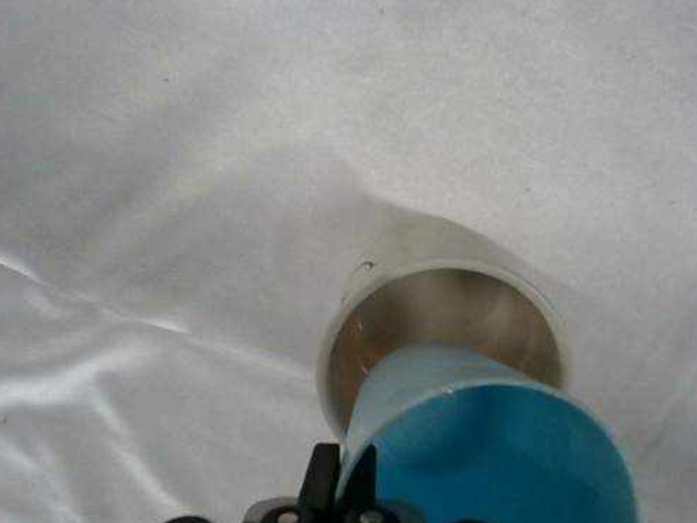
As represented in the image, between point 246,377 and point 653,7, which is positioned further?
point 246,377

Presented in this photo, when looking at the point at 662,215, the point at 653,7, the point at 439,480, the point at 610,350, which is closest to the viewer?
the point at 439,480

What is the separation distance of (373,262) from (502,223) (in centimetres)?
6.7

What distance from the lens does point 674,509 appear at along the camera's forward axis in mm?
311

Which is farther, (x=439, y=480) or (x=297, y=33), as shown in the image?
(x=297, y=33)

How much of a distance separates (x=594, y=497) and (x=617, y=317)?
0.136 metres

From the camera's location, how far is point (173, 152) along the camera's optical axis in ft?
0.900

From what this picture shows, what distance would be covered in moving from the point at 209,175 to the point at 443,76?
12.1 cm

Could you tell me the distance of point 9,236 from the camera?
292 mm

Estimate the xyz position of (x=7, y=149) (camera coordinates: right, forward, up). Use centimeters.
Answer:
(-16.6, 27.9, 5.4)

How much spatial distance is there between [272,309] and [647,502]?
0.247 m

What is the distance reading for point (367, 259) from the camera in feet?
0.922

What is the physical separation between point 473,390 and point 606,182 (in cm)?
12.7

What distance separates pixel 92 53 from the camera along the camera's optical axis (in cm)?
26.5

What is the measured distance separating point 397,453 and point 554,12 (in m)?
0.203

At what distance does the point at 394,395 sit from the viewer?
17.5cm

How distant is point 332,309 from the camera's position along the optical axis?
290mm

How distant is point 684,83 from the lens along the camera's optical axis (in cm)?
24.9

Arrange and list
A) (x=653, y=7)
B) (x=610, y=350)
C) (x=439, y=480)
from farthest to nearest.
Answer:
(x=610, y=350) → (x=653, y=7) → (x=439, y=480)

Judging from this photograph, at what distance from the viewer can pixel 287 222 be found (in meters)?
0.280

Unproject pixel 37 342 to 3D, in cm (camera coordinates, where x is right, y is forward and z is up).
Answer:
(-16.8, 30.7, -4.4)

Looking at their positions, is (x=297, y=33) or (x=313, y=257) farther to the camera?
(x=313, y=257)

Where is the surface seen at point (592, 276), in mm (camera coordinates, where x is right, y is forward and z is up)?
(125, 276, -8)
